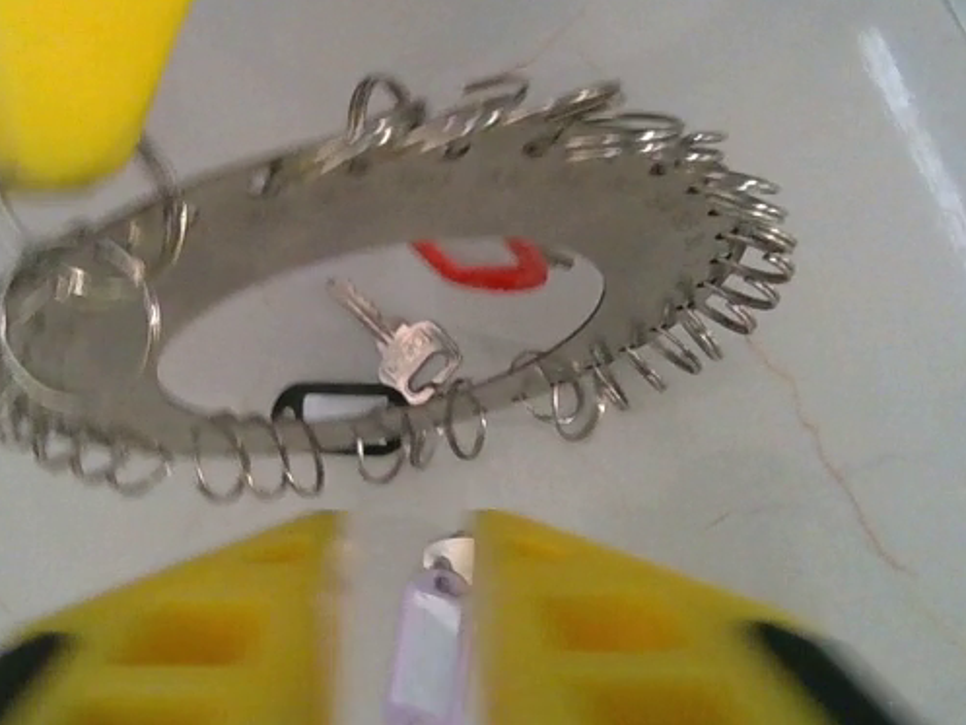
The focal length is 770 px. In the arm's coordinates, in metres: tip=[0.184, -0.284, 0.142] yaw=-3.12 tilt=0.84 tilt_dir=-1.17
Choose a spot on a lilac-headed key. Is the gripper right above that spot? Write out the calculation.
Lilac-headed key: at (424, 663)
Spot straight below the gripper: (594, 526)
Gap right in the image ≈ -0.050 m
Gap up in the image ≈ -0.036 m
Image right, in the arm's axes = (cos(yaw), sin(yaw)) = (cos(-3.12), sin(-3.12)) = (-1.000, -0.022)
Image up, in the arm's axes = (-sin(yaw), cos(yaw)) = (0.022, -1.000)
Move = gap right × image right + gap up × image up = -0.050 × (-1.000, -0.022) + (-0.036) × (0.022, -1.000) = (0.049, 0.037) m
Target = tip + move = (0.184, -0.284) + (0.049, 0.037) = (0.233, -0.247) m
Distance to move = √(0.049² + 0.037²) = 0.061 m
Lined up (within 0.02 m)? 0.061 ≥ 0.02, so no
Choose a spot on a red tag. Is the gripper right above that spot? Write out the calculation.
Red tag: at (483, 275)
Spot straight below the gripper: (594, 526)
Gap right in the image ≈ -0.027 m
Gap up in the image ≈ 0.074 m
Image right, in the arm's axes = (cos(yaw), sin(yaw)) = (cos(-3.12), sin(-3.12)) = (-1.000, -0.022)
Image up, in the arm's axes = (-sin(yaw), cos(yaw)) = (0.022, -1.000)
Move = gap right × image right + gap up × image up = -0.027 × (-1.000, -0.022) + 0.074 × (0.022, -1.000) = (0.029, -0.073) m
Target = tip + move = (0.184, -0.284) + (0.029, -0.073) = (0.213, -0.357) m
Distance to move = √(0.029² + (-0.073)²) = 0.079 m
Lined up (within 0.02 m)? 0.079 ≥ 0.02, so no
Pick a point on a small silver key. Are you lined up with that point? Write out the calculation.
Small silver key: at (399, 350)
Spot straight below the gripper: (594, 526)
Gap right in the image ≈ -0.055 m
Gap up in the image ≈ 0.052 m
Image right, in the arm's axes = (cos(yaw), sin(yaw)) = (cos(-3.12), sin(-3.12)) = (-1.000, -0.022)
Image up, in the arm's axes = (-sin(yaw), cos(yaw)) = (0.022, -1.000)
Move = gap right × image right + gap up × image up = -0.055 × (-1.000, -0.022) + 0.052 × (0.022, -1.000) = (0.056, -0.051) m
Target = tip + move = (0.184, -0.284) + (0.056, -0.051) = (0.240, -0.335) m
Distance to move = √(0.056² + (-0.051)²) = 0.076 m
Lined up (within 0.02 m)? 0.076 ≥ 0.02, so no
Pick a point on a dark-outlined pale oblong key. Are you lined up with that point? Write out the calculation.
Dark-outlined pale oblong key: at (339, 409)
Spot straight below the gripper: (594, 526)
Gap right in the image ≈ -0.076 m
Gap up in the image ≈ 0.036 m
Image right, in the arm's axes = (cos(yaw), sin(yaw)) = (cos(-3.12), sin(-3.12)) = (-1.000, -0.022)
Image up, in the arm's axes = (-sin(yaw), cos(yaw)) = (0.022, -1.000)
Move = gap right × image right + gap up × image up = -0.076 × (-1.000, -0.022) + 0.036 × (0.022, -1.000) = (0.077, -0.034) m
Target = tip + move = (0.184, -0.284) + (0.077, -0.034) = (0.261, -0.318) m
Distance to move = √(0.077² + (-0.034)²) = 0.084 m
Lined up (within 0.02 m)? 0.084 ≥ 0.02, so no
